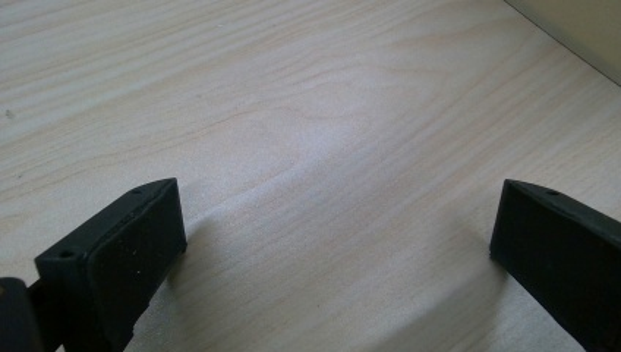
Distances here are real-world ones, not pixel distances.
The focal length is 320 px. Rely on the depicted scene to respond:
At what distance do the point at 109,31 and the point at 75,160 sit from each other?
0.262 feet

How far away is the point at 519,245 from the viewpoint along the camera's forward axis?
0.092 metres

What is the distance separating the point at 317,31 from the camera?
0.178 m

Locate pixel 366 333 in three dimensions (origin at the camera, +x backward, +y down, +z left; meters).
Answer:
(-0.116, 0.058, -0.021)

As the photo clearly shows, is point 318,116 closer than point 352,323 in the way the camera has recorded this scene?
No

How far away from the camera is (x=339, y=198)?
0.451 ft

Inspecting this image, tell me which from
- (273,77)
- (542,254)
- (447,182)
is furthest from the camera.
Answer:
(273,77)

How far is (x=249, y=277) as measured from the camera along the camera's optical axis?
12.3cm

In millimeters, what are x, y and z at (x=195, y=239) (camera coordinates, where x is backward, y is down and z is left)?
(-129, 26, 46)

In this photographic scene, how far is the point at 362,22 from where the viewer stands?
0.182m

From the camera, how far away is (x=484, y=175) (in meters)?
0.145

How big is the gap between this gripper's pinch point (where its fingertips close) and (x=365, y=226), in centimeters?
2.8

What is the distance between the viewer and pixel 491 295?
124 millimetres

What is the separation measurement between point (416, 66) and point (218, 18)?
0.374ft

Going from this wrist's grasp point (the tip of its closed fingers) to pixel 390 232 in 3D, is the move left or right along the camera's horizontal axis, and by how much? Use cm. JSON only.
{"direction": "right", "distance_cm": 2.3}

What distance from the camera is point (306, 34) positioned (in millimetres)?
177

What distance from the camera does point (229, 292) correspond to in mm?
121

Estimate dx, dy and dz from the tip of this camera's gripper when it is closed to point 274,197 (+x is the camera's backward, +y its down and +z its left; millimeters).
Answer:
(-24, 3, 26)

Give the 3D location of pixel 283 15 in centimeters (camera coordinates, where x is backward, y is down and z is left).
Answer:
(-18.2, -9.2, 1.5)

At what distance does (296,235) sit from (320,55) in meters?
0.099

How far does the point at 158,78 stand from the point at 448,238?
15.8cm

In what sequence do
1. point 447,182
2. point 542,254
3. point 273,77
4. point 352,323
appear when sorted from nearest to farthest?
point 542,254 < point 352,323 < point 447,182 < point 273,77

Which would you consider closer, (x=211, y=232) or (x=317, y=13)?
(x=211, y=232)

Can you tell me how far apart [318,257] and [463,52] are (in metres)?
0.139

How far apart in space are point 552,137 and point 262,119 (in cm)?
14.2

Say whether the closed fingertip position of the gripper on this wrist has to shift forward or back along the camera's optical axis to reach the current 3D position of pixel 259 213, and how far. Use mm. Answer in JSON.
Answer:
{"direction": "forward", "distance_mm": 21}

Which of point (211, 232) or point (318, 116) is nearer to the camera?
point (211, 232)
